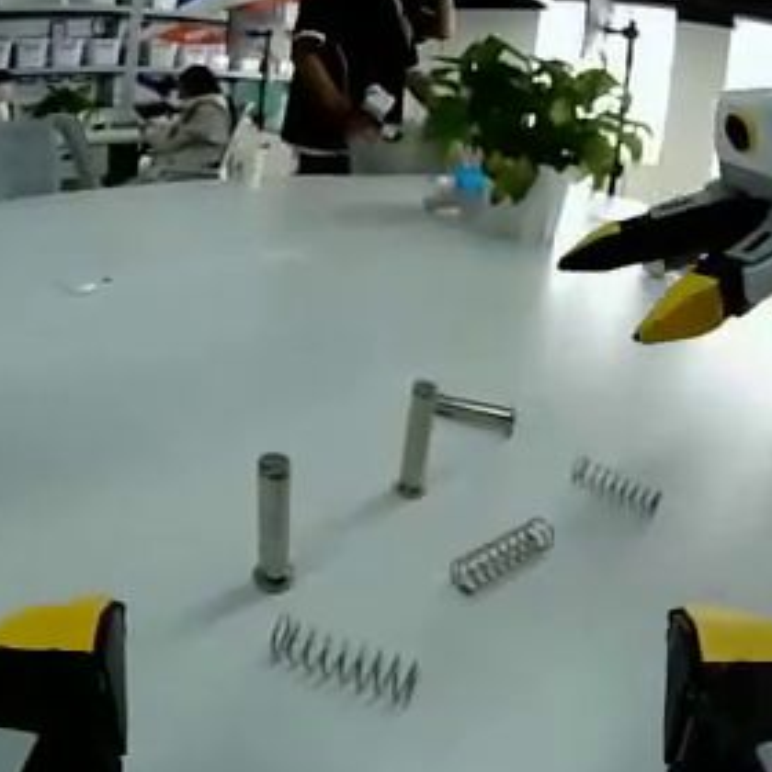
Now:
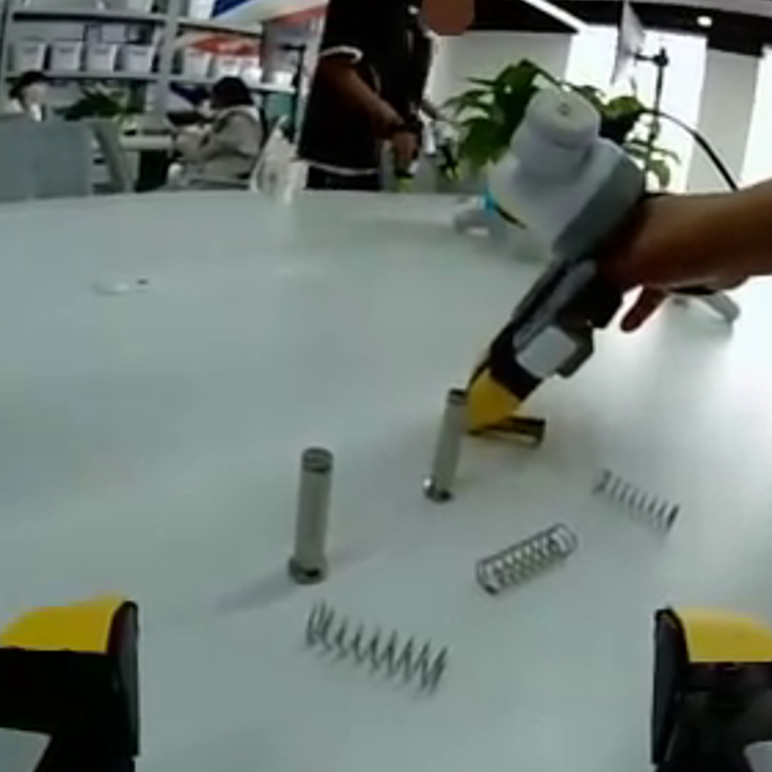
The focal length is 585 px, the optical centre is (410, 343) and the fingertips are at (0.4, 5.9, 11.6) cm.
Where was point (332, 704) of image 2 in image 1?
[306, 718]
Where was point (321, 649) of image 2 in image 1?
[286, 665]
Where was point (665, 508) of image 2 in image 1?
[648, 495]
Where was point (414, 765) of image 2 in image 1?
out of view
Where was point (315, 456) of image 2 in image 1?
[272, 462]
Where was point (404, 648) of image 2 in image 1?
[373, 662]
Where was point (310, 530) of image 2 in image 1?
[273, 537]
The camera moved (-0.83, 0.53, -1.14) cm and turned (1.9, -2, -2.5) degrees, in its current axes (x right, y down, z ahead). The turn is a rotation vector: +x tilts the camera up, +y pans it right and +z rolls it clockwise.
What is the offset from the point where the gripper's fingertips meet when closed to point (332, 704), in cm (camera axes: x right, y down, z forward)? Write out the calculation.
In image 1: (306, 718)
Lens distortion: too large to triangulate
Depth ≈ 16.9 cm
Right of the camera ≈ -2.6 cm
Down from the camera ≈ 12.2 cm
From the fingertips = (right, down, depth) − fingertips = (-2.6, 12.2, 16.9) − (0.4, 5.9, 11.6) = (-3.0, 6.3, 5.3) cm
Between the fingers? no
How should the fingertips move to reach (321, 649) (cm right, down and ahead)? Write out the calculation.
In image 1: (286, 665)
Lens distortion: too large to triangulate
Depth ≈ 19.2 cm
Right of the camera ≈ -3.3 cm
Down from the camera ≈ 11.2 cm
From the fingertips = (right, down, depth) − fingertips = (-3.3, 11.2, 19.2) − (0.4, 5.9, 11.6) = (-3.7, 5.3, 7.6) cm
Between the fingers? no
